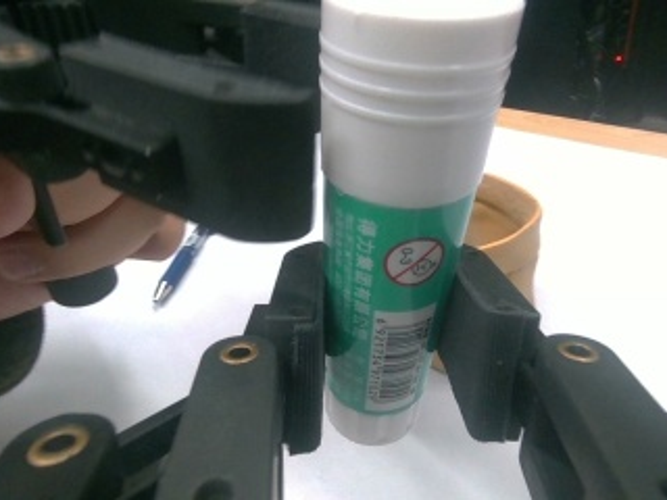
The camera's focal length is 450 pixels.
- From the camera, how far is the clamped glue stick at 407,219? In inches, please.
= 2.7
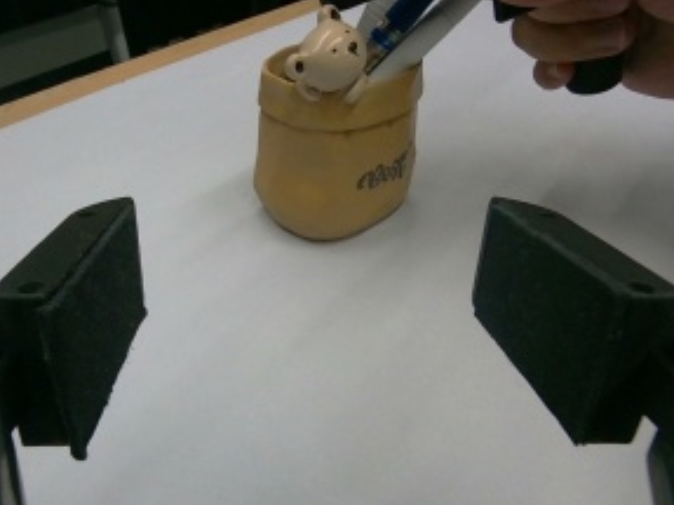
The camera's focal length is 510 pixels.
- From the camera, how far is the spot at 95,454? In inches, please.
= 6.7
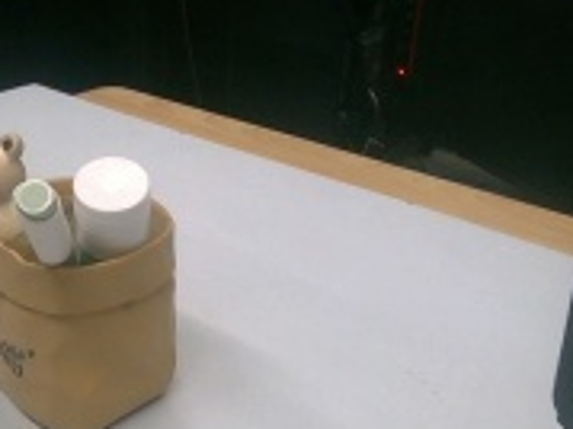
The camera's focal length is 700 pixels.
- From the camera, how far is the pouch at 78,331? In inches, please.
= 9.2
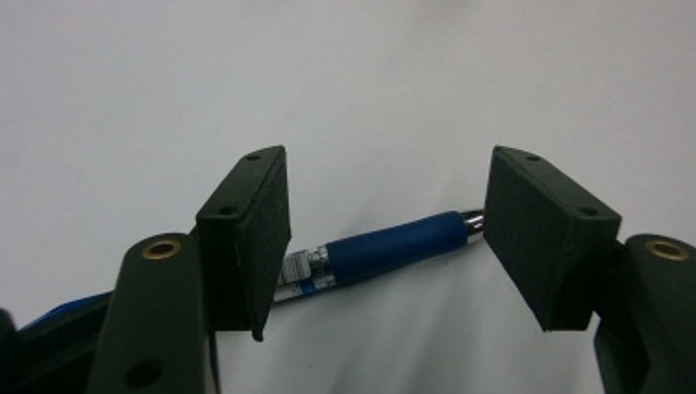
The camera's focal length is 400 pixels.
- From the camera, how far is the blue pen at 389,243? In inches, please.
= 4.4
